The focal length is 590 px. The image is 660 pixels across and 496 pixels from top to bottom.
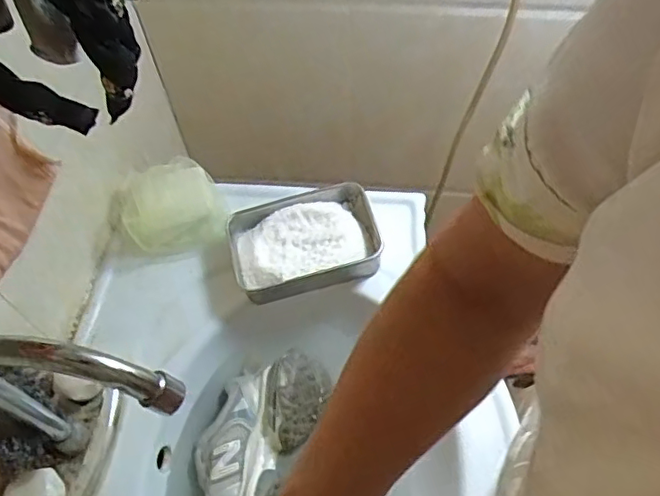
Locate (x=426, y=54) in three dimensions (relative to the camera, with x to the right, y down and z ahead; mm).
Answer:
(107, -216, 660)

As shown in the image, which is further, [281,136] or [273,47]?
[281,136]

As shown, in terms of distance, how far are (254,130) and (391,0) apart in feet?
0.981

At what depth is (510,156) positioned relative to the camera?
0.262 meters

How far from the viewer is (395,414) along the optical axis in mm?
336

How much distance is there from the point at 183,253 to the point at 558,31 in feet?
1.489

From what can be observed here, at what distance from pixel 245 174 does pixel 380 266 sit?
0.374 meters

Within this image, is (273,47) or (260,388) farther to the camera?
(273,47)

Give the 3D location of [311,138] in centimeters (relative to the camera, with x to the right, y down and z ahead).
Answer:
(-2.7, -15.8, 85.4)

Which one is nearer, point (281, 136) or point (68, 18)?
point (68, 18)

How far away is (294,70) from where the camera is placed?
749 millimetres

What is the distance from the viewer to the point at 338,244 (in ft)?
1.900

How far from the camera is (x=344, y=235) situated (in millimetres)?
586

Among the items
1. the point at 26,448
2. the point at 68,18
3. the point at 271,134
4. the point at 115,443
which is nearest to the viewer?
the point at 68,18

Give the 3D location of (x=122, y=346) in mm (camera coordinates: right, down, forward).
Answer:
(-203, 97, 581)

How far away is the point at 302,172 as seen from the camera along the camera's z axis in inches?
35.30

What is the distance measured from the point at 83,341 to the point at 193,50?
0.350 metres

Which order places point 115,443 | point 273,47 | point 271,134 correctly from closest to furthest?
point 115,443, point 273,47, point 271,134

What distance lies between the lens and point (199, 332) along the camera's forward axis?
579mm

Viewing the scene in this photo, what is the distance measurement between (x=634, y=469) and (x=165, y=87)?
0.690 m

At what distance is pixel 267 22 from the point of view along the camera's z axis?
0.657 m

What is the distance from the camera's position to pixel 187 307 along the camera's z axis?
0.594 m

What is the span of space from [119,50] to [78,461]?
14.07 inches
